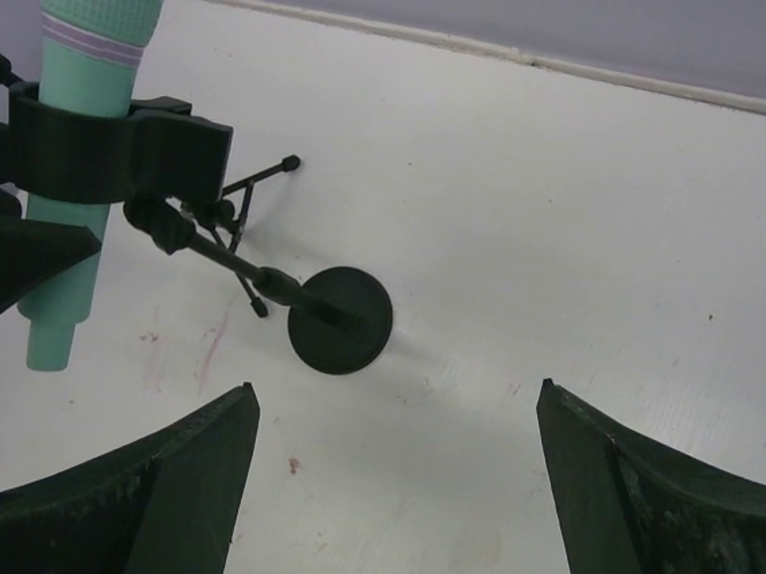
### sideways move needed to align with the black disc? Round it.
left: 3 inches

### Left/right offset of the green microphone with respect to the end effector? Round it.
left: 5 inches

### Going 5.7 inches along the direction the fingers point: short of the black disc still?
yes

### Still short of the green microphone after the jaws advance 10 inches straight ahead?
no

